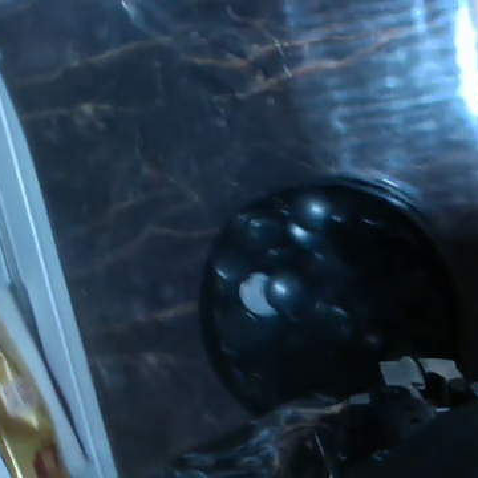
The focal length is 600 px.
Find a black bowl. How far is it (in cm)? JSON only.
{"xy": [328, 291], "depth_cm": 29.1}
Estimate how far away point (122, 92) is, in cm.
33.8
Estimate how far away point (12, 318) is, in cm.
35.6
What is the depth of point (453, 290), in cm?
27.7
